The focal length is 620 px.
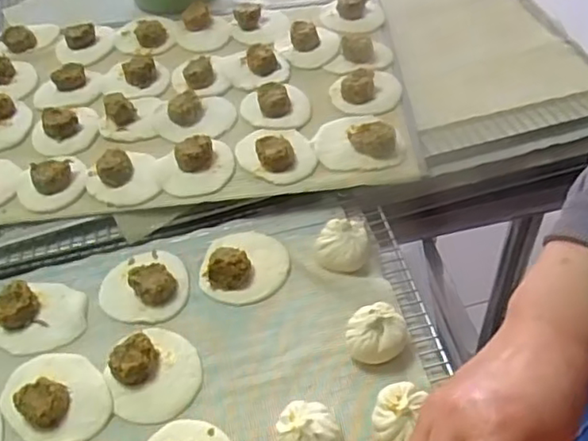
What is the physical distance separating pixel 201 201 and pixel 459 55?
1.481ft

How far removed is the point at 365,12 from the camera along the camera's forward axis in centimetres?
91.8

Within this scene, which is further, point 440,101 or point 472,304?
point 472,304

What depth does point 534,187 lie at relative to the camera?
799 mm

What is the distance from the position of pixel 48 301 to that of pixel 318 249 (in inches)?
11.45

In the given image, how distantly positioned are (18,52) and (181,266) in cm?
49.7

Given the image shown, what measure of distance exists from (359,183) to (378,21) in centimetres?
32.8

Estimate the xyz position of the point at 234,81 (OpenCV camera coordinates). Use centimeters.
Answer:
(-8.0, -18.8, 84.3)

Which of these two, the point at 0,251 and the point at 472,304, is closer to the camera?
the point at 0,251

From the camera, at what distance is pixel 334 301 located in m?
0.64

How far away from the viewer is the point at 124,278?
672 mm

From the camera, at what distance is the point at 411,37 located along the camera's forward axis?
2.991 ft

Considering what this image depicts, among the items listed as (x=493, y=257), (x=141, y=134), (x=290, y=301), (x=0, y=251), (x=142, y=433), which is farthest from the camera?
(x=493, y=257)

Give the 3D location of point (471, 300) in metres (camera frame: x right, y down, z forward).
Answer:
(0.469, 0.210, 1.647)

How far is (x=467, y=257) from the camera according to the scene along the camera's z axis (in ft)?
5.18

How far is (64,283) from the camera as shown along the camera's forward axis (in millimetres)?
705

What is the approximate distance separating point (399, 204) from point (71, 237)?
1.293 ft

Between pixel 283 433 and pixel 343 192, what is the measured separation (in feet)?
1.00

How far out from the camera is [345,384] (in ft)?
1.89

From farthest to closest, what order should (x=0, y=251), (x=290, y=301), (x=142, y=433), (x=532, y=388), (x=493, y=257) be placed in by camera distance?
(x=493, y=257) → (x=0, y=251) → (x=290, y=301) → (x=142, y=433) → (x=532, y=388)

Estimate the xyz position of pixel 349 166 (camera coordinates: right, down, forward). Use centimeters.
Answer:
(6.4, -6.3, 72.1)

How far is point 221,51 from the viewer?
91.3cm

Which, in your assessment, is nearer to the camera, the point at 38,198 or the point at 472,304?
the point at 38,198
